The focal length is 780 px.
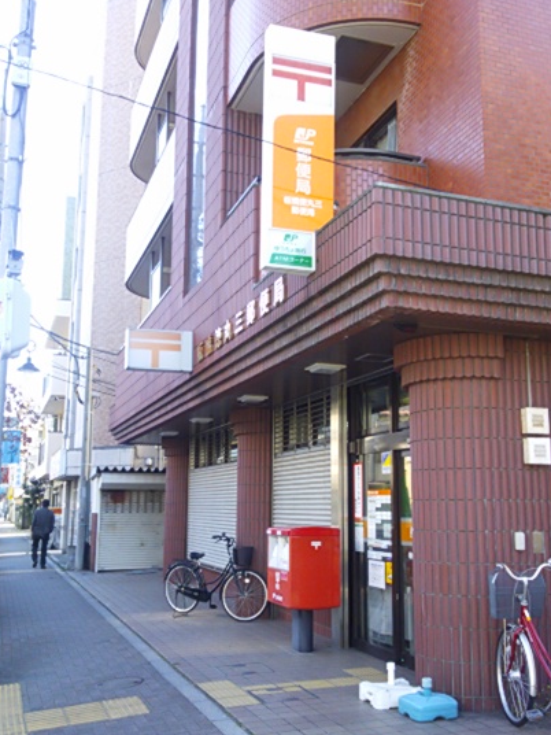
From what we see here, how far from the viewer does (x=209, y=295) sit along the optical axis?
37.2ft

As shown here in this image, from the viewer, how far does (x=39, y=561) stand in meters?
24.3

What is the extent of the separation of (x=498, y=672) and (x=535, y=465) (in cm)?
182

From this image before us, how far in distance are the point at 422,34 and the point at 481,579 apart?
582 cm

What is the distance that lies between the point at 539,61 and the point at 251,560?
795 cm

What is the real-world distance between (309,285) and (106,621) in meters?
7.07

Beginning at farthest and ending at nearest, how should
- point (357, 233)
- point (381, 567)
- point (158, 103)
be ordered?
point (158, 103) → point (381, 567) → point (357, 233)

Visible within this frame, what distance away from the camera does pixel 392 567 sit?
8.53 meters

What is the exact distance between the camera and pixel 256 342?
29.7ft

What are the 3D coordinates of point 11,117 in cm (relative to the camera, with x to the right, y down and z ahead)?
(-304, -288, 908)

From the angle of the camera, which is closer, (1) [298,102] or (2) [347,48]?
(1) [298,102]

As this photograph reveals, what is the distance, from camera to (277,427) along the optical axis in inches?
493

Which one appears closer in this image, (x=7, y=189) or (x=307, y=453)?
(x=7, y=189)

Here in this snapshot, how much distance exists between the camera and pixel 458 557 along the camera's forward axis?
674cm

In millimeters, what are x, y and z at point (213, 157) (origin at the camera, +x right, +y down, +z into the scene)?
(-955, -3224, 11996)

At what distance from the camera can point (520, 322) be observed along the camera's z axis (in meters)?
6.65

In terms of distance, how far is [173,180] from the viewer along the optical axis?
15071 millimetres

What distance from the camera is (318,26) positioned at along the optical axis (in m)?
8.99

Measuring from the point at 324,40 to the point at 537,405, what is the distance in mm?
4094

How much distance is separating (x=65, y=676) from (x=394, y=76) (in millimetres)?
7681

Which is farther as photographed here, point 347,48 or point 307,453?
point 307,453

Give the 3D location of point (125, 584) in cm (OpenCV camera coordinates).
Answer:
(-327, 474, 1705)

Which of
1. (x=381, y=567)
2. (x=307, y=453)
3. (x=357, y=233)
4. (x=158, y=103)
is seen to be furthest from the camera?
(x=158, y=103)
